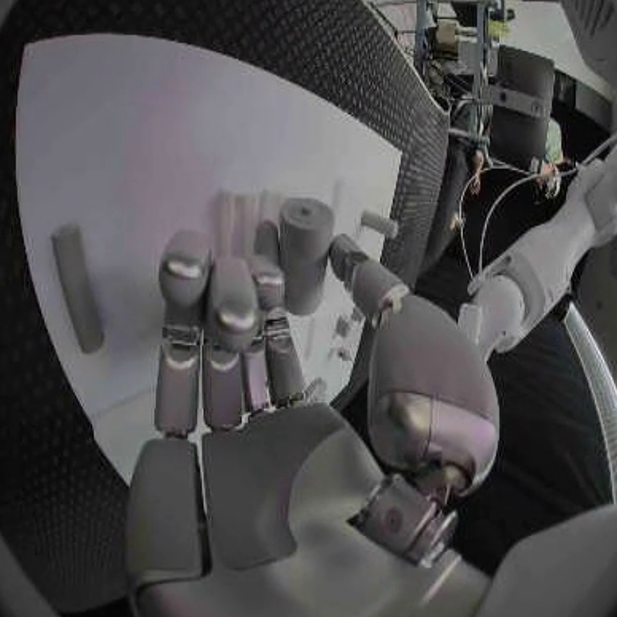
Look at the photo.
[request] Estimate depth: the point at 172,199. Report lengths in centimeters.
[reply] 9.6cm.
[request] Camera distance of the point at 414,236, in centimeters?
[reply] 47.9cm.
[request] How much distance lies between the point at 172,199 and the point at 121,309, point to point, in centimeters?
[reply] 5.8cm.
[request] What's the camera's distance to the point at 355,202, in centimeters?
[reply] 22.4cm.
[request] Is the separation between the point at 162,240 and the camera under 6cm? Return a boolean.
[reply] False
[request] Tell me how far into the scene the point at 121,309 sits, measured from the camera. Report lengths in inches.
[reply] 3.7in.
